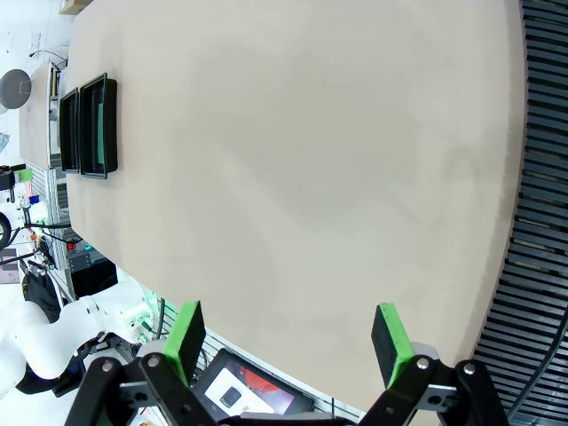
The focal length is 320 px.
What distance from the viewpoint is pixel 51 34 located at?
213.9 centimetres

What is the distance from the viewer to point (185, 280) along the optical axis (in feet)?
1.477

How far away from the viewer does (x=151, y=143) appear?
1.429ft

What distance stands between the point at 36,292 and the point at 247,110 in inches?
75.01

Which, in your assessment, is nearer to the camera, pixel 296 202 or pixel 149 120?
pixel 296 202

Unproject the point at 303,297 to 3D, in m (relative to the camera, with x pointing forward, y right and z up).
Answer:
(0.328, 0.021, -0.080)

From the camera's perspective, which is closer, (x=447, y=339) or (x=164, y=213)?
(x=447, y=339)

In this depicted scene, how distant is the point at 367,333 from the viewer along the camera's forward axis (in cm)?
29.0

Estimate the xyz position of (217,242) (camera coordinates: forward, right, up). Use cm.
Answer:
(38.8, -8.1, -2.6)

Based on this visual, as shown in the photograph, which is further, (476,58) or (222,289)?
(222,289)

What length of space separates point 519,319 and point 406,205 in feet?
0.430

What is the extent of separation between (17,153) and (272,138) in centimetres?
303.1

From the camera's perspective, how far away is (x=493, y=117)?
0.188 meters

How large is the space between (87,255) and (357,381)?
1903 millimetres

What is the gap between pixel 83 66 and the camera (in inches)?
21.97

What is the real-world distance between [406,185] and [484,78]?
4.23 inches

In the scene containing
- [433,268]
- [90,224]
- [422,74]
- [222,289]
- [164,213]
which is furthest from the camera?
[90,224]

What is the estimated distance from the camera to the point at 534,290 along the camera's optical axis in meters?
0.176

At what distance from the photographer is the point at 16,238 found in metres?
1.898

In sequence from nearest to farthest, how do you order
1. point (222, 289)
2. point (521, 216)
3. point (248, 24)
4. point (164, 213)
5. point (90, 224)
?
point (521, 216) → point (248, 24) → point (222, 289) → point (164, 213) → point (90, 224)

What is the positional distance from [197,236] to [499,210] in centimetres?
34.8

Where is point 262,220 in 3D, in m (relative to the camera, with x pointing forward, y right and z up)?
(0.338, -0.023, 0.001)

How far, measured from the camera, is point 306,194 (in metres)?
0.299
